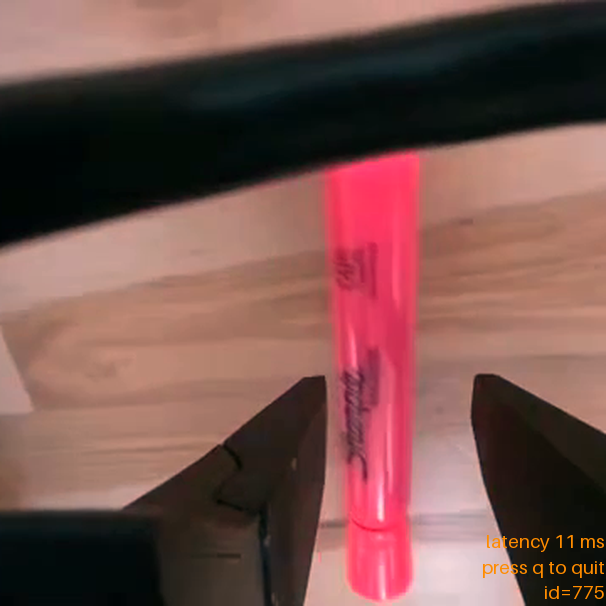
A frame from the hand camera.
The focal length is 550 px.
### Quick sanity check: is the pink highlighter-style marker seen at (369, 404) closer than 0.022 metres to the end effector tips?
Yes

